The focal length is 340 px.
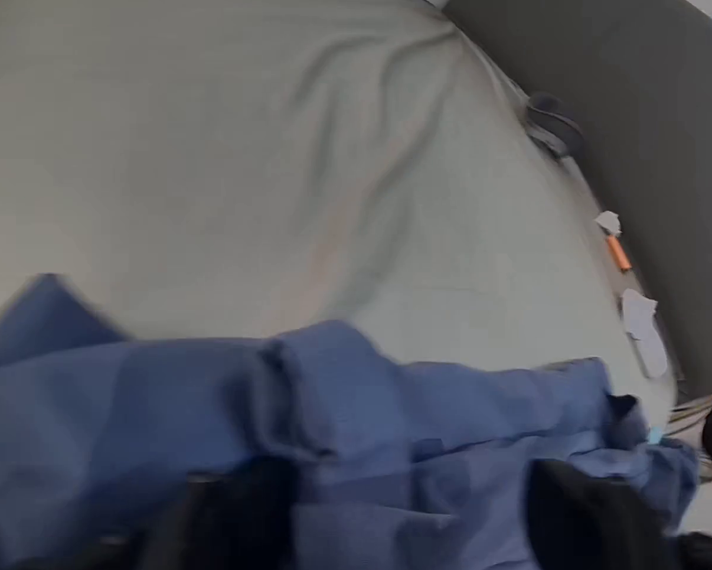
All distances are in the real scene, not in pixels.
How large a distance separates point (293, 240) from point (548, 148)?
1.805ft

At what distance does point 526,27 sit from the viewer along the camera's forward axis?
2.155ft

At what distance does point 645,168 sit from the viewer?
0.446 m

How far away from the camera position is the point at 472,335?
208 millimetres

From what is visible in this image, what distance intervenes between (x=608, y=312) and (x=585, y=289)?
6.2 centimetres

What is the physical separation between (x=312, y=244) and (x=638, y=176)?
2.113 ft

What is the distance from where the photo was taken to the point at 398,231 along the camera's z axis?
0.719 ft

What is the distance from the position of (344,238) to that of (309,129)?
9.5cm

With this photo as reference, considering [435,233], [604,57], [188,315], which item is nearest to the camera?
[188,315]

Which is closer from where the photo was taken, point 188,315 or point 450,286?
point 188,315

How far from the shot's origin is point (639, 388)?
30.5 centimetres

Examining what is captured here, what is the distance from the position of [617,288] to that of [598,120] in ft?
1.303

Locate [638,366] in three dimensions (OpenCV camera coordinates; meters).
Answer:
(0.374, 0.105, 0.330)

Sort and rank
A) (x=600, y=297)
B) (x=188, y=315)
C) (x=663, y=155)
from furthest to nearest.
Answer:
(x=663, y=155) → (x=600, y=297) → (x=188, y=315)

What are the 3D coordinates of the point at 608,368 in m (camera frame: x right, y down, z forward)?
(0.268, 0.087, 0.281)

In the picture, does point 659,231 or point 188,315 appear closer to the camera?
point 188,315

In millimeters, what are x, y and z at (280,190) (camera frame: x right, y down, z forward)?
(-45, -55, 190)

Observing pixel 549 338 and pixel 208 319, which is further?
pixel 549 338

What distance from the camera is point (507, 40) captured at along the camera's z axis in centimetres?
72.1

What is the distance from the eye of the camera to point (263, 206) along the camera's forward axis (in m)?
0.180

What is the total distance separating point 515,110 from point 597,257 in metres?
0.324

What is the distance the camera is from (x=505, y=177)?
34.4 centimetres

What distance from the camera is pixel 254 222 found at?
0.173 m
